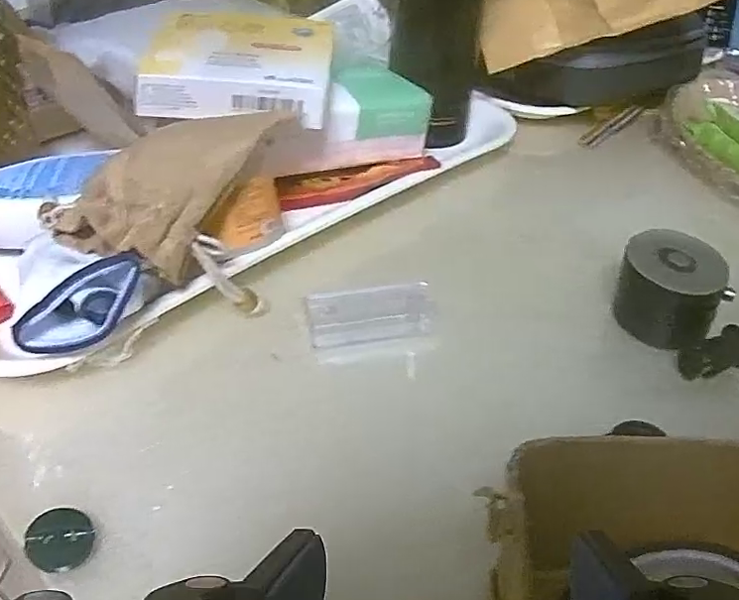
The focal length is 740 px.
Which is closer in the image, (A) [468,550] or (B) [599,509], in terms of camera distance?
(B) [599,509]

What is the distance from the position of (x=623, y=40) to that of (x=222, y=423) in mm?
447

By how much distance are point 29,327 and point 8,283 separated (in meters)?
0.105

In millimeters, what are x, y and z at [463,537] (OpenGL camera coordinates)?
(37, -94, -280)

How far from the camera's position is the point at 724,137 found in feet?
1.711

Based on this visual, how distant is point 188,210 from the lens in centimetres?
34.3

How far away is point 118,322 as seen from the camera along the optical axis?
32.0 centimetres

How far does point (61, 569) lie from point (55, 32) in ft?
1.314

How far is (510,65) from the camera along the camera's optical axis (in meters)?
0.534

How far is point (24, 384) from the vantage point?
337 millimetres

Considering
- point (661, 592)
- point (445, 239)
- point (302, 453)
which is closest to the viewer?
point (661, 592)

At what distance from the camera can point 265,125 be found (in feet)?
1.223

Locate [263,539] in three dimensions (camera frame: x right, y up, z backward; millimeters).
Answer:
(-43, -93, -277)

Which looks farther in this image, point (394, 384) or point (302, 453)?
point (394, 384)

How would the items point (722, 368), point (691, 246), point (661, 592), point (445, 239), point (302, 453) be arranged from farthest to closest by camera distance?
point (445, 239) → point (691, 246) → point (722, 368) → point (302, 453) → point (661, 592)

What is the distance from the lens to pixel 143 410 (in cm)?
32.9

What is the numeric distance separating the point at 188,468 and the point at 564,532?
0.159 metres

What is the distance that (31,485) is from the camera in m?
0.292

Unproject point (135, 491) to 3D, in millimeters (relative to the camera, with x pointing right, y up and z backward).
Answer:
(-100, -78, -293)

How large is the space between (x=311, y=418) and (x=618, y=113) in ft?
1.411

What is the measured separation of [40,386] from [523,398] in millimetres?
236

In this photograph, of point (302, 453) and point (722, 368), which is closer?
point (302, 453)

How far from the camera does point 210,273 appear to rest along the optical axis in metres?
0.353
